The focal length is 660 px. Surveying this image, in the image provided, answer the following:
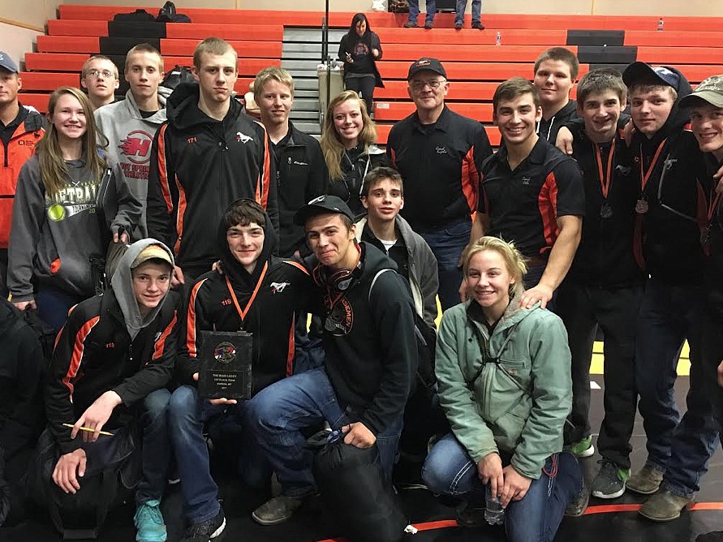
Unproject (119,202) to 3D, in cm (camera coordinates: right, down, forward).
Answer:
(-118, -33, 314)

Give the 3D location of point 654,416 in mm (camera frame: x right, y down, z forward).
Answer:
(1294, 644, 2955)

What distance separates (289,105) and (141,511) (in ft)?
7.09

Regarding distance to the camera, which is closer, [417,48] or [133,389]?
[133,389]

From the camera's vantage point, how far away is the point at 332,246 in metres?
2.65

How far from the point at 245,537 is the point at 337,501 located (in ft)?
1.41

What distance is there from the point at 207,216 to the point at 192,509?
1.28 m

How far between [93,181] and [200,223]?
564mm

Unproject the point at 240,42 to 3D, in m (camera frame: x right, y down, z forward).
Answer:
(-2.12, -4.00, 11.40)

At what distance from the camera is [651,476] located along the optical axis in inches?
120

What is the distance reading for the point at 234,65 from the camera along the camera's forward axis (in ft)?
9.78

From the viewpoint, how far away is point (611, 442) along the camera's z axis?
3021 millimetres

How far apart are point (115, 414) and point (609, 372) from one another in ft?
7.19

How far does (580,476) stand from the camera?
2.80 metres

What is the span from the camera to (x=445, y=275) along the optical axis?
11.8 feet

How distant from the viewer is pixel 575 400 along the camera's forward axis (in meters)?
3.23

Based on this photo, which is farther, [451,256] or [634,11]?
[634,11]

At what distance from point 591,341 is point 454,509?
3.36 ft

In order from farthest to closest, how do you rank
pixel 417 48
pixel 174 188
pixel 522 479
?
pixel 417 48 → pixel 174 188 → pixel 522 479

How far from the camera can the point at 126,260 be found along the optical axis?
262cm

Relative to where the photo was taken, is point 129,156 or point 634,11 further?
point 634,11

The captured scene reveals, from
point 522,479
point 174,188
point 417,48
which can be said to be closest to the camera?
point 522,479

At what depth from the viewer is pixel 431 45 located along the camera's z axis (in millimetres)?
11475
